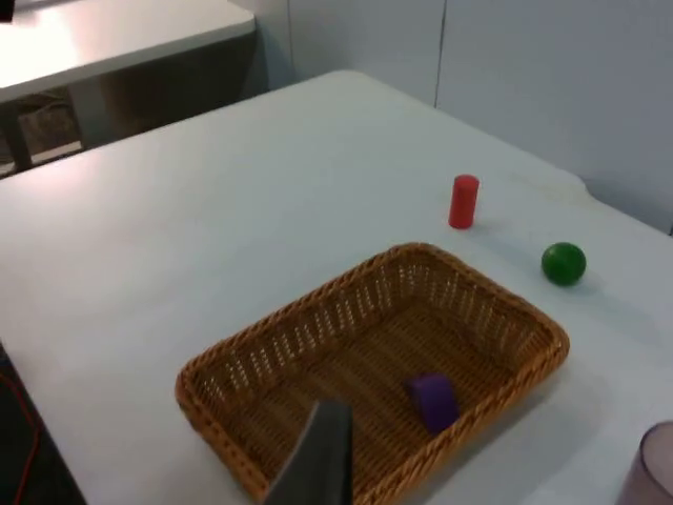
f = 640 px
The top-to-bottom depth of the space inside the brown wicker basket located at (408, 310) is 57 mm.
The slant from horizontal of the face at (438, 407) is 47°.
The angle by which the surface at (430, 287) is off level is 74°.
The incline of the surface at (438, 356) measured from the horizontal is 1°.
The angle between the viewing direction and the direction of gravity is 52°.
